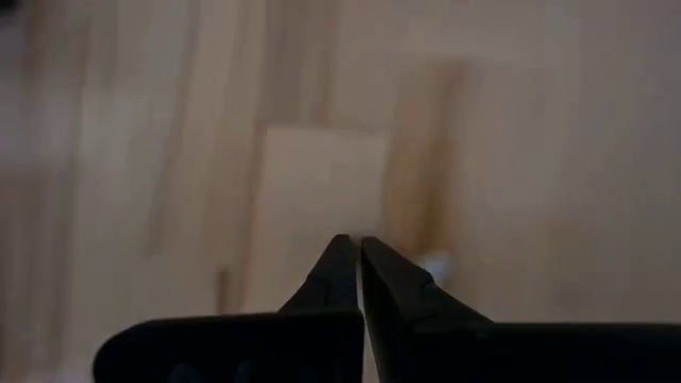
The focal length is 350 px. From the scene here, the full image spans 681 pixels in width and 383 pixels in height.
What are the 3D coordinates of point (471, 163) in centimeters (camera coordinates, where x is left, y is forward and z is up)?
(-3.9, 10.3, 1.0)

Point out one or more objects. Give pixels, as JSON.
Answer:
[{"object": "tiny white trinket", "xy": [432, 263]}]

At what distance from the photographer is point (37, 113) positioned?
11.8cm

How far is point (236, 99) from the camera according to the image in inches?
4.34

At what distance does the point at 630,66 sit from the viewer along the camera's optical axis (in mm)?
97

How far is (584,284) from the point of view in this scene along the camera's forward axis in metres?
0.10

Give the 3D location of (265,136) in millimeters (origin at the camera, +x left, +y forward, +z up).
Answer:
(25, 110, 19)

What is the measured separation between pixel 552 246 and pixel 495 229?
1.7 centimetres

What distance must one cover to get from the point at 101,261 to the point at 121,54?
0.231ft

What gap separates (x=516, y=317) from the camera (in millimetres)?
103

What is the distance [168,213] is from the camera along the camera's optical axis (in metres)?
0.11

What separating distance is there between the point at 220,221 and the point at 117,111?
5.2 cm

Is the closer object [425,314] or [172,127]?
[425,314]

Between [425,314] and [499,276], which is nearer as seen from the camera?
[425,314]

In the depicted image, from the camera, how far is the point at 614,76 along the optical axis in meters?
0.10

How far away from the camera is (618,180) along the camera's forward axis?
98 millimetres

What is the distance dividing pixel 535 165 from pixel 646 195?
3.1 cm

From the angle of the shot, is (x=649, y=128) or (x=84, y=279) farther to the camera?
(x=84, y=279)
